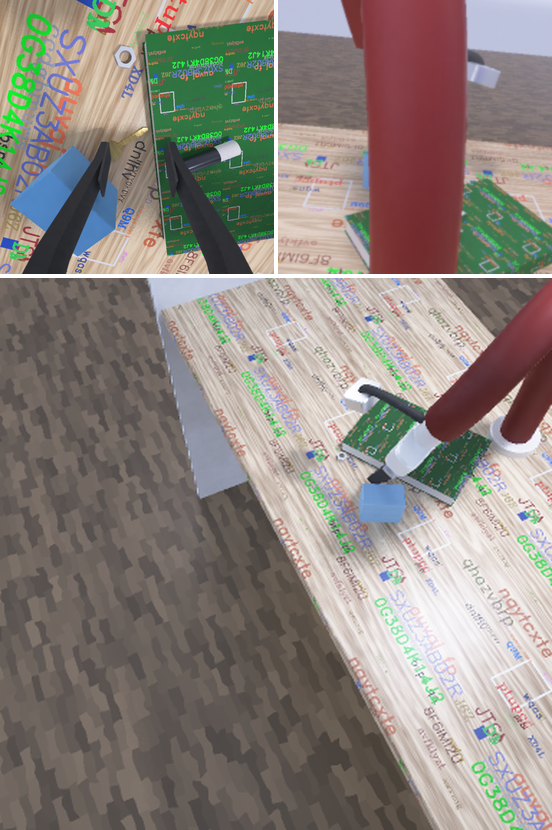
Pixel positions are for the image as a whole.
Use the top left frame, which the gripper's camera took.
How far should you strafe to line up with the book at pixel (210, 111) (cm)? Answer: 6.4 centimeters right or so.
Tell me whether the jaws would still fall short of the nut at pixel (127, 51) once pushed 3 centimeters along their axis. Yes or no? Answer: Yes
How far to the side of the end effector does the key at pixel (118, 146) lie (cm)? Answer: About 2.0 centimeters left.
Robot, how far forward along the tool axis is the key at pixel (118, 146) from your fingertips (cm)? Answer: The key at pixel (118, 146) is 1.7 centimeters ahead.
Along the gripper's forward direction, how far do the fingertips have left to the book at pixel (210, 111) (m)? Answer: 0.019 meters from the fingertips.
